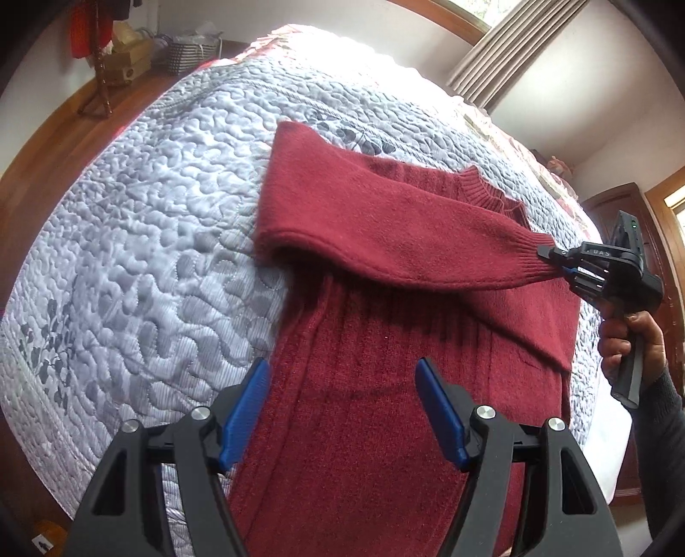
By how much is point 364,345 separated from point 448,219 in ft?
0.49

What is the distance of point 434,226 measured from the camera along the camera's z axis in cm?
23.4

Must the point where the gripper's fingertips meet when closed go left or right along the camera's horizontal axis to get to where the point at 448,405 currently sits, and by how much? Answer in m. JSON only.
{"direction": "right", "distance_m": 0.038}

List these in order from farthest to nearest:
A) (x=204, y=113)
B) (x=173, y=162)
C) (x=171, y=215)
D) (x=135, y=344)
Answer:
(x=204, y=113) → (x=173, y=162) → (x=171, y=215) → (x=135, y=344)

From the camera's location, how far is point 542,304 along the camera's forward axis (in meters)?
0.32

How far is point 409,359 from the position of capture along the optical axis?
0.23 m

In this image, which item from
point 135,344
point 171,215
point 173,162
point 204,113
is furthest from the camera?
point 204,113

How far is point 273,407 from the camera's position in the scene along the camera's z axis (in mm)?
163

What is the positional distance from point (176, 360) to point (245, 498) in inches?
4.40

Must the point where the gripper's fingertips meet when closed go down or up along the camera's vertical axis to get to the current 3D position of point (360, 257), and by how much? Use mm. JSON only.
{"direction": "up", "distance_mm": 61}

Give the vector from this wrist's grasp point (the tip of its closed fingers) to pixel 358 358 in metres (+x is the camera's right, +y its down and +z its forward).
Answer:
(0.013, 0.018, 0.074)

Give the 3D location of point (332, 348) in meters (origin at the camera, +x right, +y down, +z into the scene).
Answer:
(-0.008, 0.043, 0.197)

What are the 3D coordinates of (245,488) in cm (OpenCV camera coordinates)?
(-6.9, 14.0, 13.9)

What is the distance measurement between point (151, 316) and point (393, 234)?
206 mm

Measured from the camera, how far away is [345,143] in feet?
0.97

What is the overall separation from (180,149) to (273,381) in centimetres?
26.7

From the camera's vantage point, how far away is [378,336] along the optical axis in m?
0.22

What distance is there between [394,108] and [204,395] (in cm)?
45.2

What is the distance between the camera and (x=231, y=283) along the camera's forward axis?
18.1 cm

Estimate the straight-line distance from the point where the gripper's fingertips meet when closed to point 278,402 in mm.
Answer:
69

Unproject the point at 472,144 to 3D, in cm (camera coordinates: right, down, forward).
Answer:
(22.6, -25.7, 36.7)

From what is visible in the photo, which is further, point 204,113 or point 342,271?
point 204,113

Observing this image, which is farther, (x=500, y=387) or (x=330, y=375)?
(x=500, y=387)

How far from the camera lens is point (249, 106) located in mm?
264

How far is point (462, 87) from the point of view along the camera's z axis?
3.684ft

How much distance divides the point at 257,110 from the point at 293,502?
0.42 m
